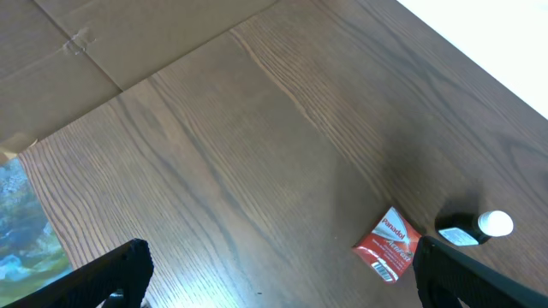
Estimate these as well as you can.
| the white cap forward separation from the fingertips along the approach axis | 0.197 m |
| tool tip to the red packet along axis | 0.227 m |
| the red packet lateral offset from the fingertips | Right 0.160 m |
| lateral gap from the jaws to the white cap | Right 0.270 m |
